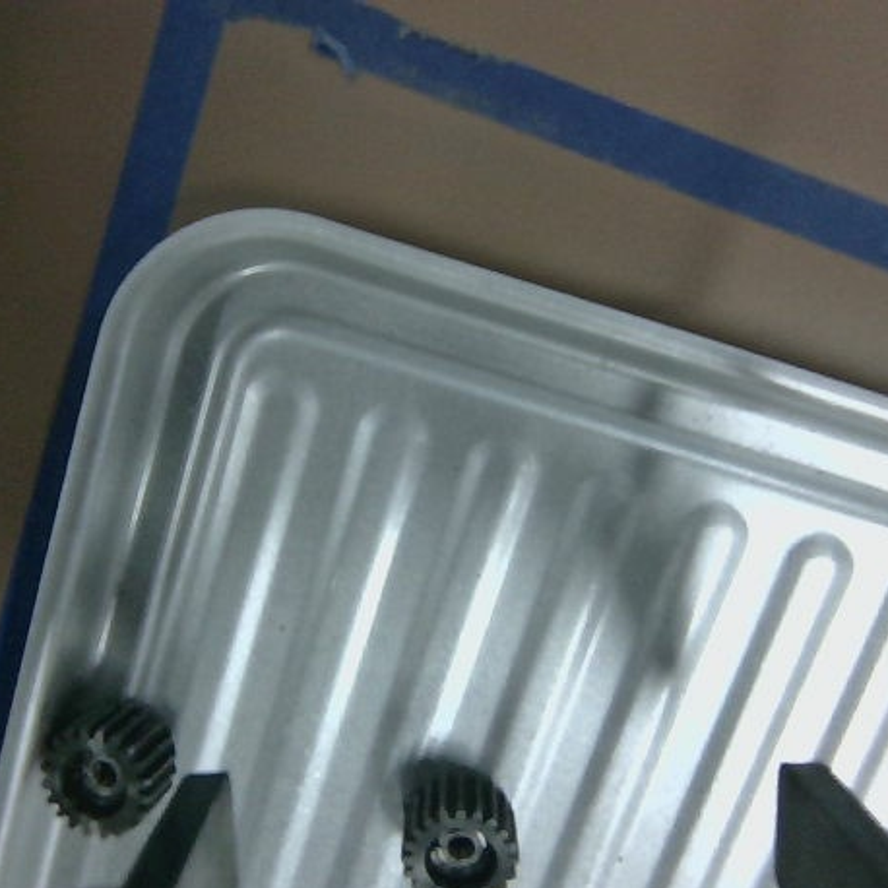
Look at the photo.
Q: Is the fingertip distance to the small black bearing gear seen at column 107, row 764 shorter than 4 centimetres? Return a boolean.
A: False
